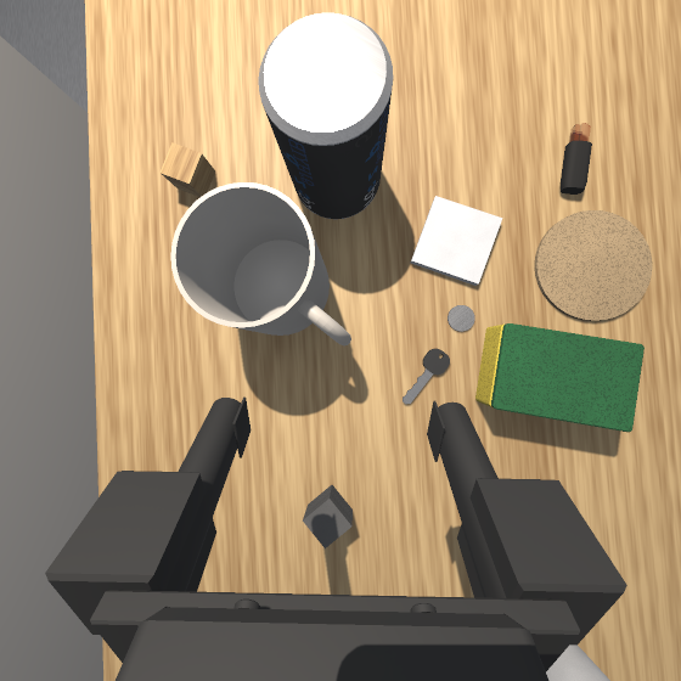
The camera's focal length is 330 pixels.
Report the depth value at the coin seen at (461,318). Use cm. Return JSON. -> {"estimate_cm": 27.6}
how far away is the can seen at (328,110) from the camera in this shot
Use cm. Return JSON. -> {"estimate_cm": 17.7}
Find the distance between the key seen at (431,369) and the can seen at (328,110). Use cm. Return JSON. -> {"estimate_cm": 19.3}
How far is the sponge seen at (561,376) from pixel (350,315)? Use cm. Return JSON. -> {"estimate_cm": 16.2}
